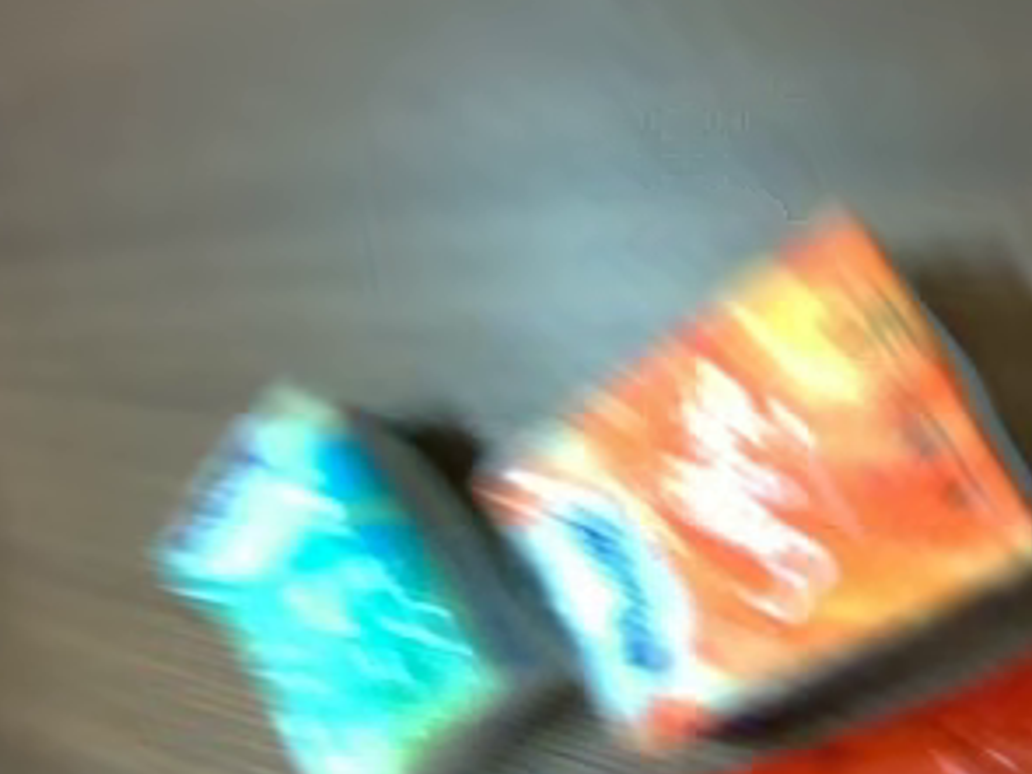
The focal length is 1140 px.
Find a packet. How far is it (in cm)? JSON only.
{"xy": [774, 499], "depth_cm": 16.0}
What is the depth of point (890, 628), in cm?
15.5
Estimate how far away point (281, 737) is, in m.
0.257
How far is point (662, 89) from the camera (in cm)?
20.4
